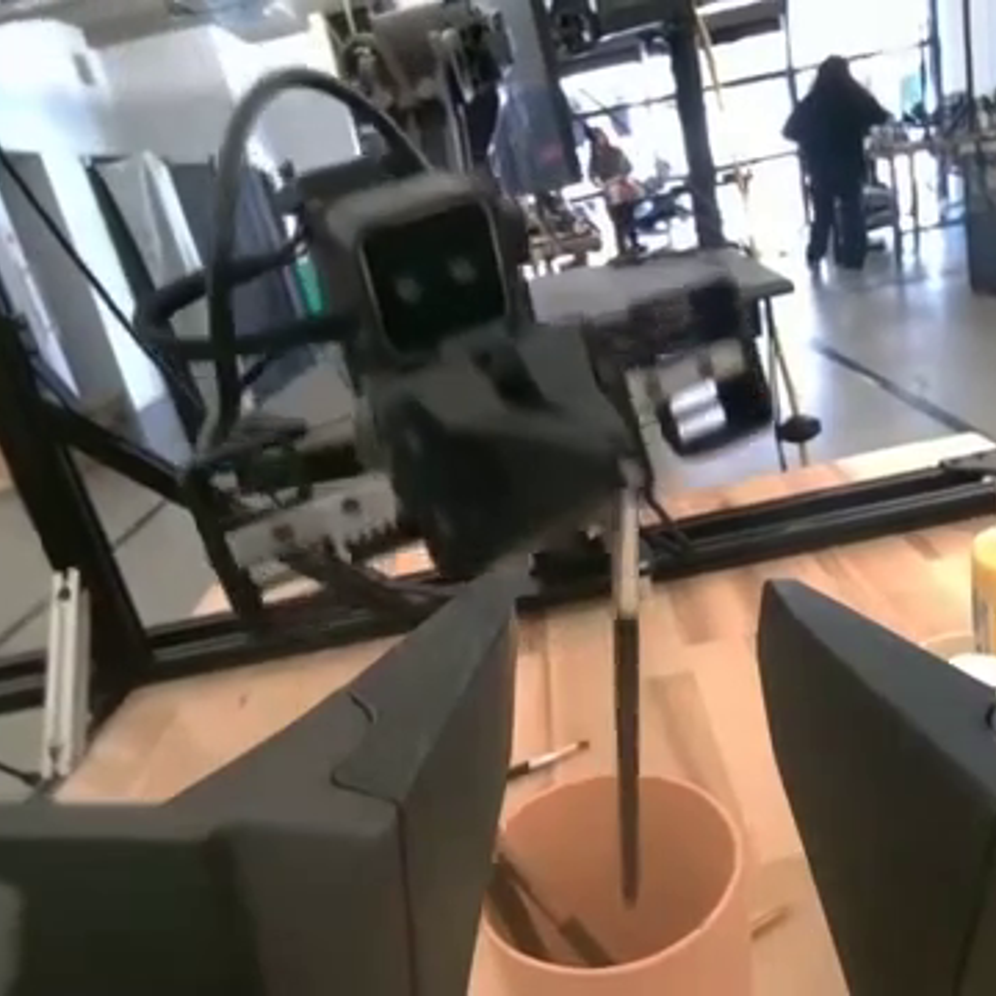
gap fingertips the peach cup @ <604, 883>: 0.21 metres
